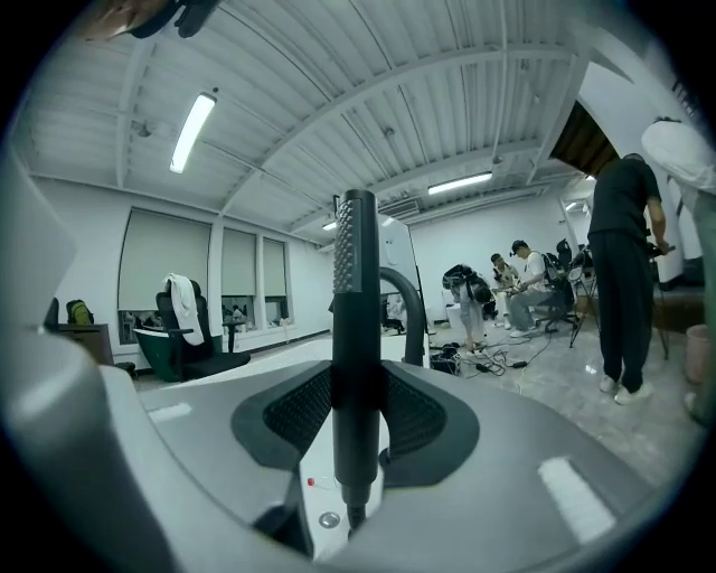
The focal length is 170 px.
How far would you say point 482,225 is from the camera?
10.539ft

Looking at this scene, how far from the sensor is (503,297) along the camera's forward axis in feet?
7.210

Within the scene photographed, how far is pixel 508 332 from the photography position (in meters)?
1.931

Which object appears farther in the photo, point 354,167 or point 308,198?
point 308,198

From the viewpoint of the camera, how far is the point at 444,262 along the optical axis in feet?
11.898

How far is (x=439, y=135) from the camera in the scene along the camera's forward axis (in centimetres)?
182.2

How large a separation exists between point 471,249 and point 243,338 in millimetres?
5119

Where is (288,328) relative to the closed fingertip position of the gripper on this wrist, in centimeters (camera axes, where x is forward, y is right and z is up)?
(365.4, -166.4, -105.6)

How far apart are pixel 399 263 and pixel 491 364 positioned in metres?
1.404

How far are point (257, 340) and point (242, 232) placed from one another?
2348 mm

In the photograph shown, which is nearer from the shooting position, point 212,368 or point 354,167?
point 212,368

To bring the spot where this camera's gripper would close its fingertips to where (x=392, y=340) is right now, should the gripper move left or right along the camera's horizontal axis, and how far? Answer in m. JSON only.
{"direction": "right", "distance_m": 0.187}

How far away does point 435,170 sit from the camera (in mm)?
2349

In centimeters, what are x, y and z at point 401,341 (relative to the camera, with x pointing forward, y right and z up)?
(83.4, 21.8, -31.2)

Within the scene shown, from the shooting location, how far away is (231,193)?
2.357m

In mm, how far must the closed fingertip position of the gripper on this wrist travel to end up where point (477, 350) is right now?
2211

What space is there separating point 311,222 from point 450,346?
11.519ft

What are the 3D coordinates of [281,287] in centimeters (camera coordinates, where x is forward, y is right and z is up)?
(399.4, -192.3, -13.7)

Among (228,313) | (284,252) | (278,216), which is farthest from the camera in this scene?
(284,252)

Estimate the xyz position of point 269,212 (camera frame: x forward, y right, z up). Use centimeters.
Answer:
(325.1, -192.8, 149.4)

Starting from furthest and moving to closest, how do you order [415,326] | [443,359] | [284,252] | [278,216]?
[284,252]
[278,216]
[443,359]
[415,326]

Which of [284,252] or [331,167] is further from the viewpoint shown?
[284,252]

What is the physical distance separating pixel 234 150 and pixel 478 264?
477.6 centimetres

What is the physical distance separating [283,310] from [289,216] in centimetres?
231.6

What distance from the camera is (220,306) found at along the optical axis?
2.577 m

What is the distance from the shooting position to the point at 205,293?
96.96 inches

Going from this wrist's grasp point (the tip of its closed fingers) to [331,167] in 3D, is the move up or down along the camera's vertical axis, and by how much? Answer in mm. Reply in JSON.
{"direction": "up", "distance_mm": 1850}
